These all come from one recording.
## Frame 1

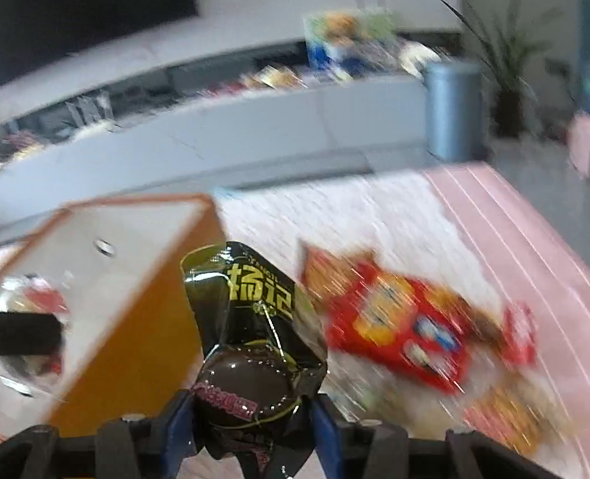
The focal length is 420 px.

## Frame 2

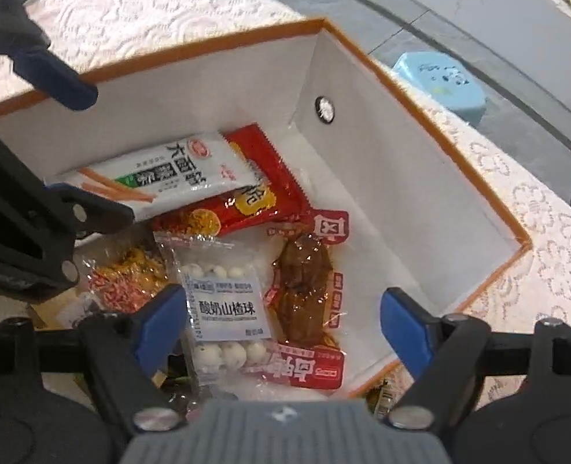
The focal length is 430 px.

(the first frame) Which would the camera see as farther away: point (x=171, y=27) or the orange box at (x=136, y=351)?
point (x=171, y=27)

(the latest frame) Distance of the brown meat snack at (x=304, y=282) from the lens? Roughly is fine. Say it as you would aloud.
one foot

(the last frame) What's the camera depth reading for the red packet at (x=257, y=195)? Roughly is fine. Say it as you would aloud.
one foot

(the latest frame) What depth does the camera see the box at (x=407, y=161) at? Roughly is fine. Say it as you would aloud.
one foot

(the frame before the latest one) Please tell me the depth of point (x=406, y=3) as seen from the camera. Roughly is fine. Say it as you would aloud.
six feet

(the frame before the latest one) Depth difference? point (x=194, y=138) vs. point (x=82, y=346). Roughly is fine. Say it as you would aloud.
four feet

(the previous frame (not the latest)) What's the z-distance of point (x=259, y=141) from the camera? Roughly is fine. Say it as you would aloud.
six feet

